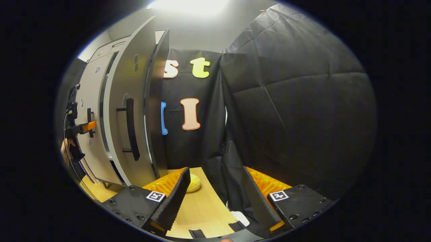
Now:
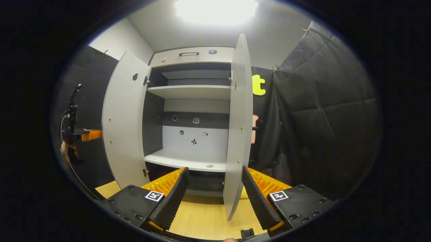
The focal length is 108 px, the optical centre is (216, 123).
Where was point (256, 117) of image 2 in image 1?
[196, 100]
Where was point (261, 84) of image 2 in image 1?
[205, 66]
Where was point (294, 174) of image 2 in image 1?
[245, 163]
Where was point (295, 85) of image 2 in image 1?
[239, 65]
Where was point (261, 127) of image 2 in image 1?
[204, 112]
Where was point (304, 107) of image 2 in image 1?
[246, 87]
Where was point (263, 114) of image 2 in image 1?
[206, 97]
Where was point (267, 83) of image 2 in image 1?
[212, 66]
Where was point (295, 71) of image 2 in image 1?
[240, 50]
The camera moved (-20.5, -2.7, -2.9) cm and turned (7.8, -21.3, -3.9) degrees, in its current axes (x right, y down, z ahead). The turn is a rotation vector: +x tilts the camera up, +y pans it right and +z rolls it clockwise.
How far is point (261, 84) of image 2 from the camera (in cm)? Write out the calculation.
Same point in image 1: (205, 66)
Lens distortion: too large to triangulate
Depth by eye ≈ 103.2 cm
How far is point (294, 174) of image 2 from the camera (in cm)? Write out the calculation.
Same point in image 1: (245, 163)
Lens distortion: too large to triangulate
Depth by eye ≈ 64.2 cm
